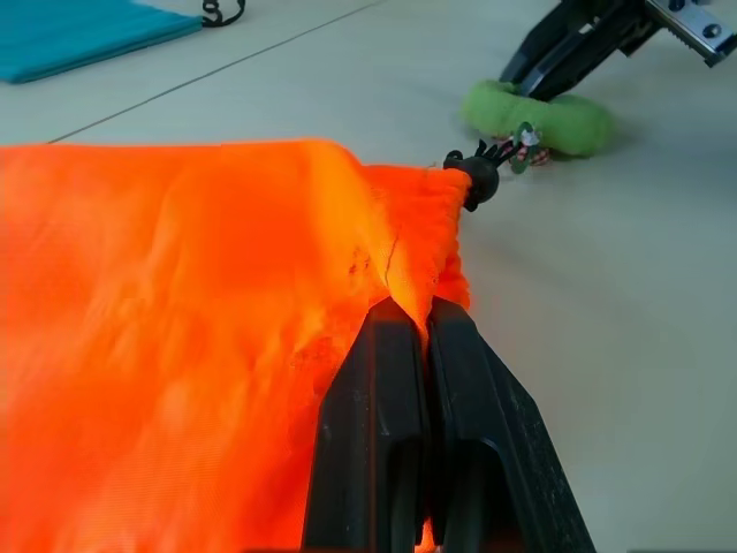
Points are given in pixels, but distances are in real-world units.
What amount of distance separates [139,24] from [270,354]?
0.357 m

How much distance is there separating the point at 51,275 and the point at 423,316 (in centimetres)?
12.2

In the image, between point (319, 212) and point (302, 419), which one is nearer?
point (302, 419)

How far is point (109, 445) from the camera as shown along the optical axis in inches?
4.14

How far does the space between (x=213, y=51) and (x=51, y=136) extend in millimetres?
141

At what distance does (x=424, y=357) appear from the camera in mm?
75

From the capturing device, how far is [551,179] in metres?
0.214

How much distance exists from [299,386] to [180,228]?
6.9 cm

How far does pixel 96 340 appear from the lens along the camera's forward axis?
12.3 centimetres

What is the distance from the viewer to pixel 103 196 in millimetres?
156

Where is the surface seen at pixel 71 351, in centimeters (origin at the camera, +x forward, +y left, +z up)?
(12.2, 7.9, -2.0)

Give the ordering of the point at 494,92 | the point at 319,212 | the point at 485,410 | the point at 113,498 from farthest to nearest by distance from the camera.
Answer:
the point at 494,92
the point at 319,212
the point at 113,498
the point at 485,410

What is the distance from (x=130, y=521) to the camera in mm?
94

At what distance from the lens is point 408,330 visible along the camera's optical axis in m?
0.077

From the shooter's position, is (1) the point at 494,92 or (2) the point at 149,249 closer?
(2) the point at 149,249

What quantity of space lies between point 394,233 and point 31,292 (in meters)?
0.113

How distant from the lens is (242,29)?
36.8 centimetres

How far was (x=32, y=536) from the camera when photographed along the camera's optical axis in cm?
9.6

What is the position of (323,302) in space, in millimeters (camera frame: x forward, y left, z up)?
(119, 11, -6)

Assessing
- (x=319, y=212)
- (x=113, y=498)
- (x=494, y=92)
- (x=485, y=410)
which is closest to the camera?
(x=485, y=410)

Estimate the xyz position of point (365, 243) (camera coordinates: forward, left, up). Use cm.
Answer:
(11.0, 0.0, 0.8)

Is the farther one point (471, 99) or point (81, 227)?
point (471, 99)

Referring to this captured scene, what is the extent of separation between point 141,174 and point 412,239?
0.110m
